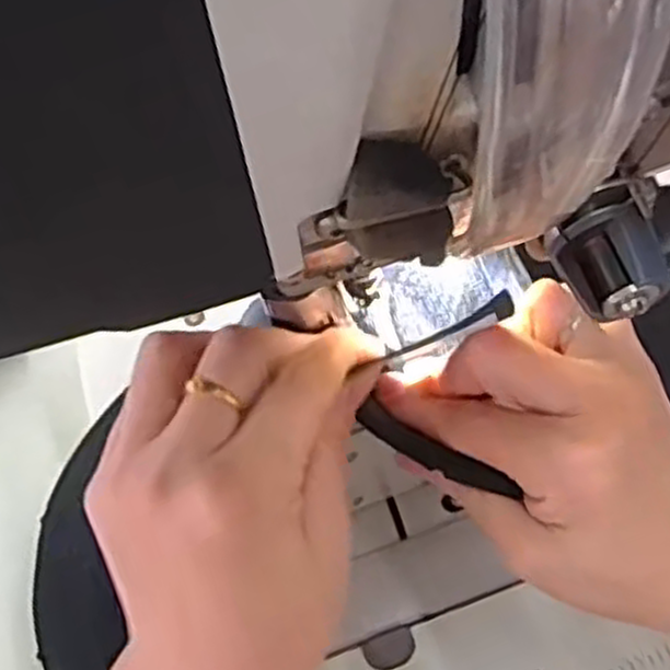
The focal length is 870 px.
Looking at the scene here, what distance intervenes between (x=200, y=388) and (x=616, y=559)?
133mm

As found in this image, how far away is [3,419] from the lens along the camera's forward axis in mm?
536

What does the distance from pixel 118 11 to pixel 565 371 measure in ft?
0.582

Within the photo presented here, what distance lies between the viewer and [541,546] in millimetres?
262

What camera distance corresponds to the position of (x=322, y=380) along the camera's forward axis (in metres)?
0.256

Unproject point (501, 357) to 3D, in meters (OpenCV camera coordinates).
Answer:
(0.051, 0.007, 0.262)

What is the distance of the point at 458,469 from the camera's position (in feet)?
0.900

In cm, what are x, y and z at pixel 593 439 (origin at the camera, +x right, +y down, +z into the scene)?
(7.4, 3.0, 24.3)

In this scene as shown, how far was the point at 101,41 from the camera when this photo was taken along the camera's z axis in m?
0.120

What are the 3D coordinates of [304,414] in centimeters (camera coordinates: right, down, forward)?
(-0.8, 2.2, 24.9)

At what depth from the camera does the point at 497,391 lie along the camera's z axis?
0.871 feet

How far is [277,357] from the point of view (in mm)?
257

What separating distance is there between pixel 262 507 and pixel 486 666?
247 millimetres

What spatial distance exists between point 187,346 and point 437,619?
0.250 meters

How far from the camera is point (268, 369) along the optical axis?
0.256 meters

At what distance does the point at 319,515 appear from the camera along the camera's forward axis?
254mm
